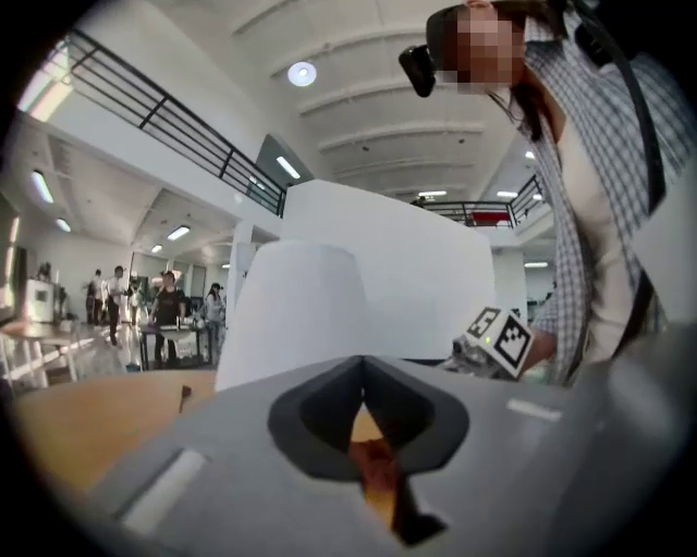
### Can you tell how far pixel <444, 337> is from the camera, in metres? Reply in plain English.
Depth: 2.09 metres.

### Tell me if pixel <306, 223> is beyond 1 metre from the camera.
yep

### What's the distance from my viewpoint to pixel <206, 333>, in metres? Reply in plain English.
Depth: 1.77 metres.

### Taking 1 metre as the threshold, is pixel <419, 360> beyond it from the camera?
yep

### So how far away from us is pixel <425, 135> in this picture, in metres? Reply in plain English.
It's 3.44 metres away.

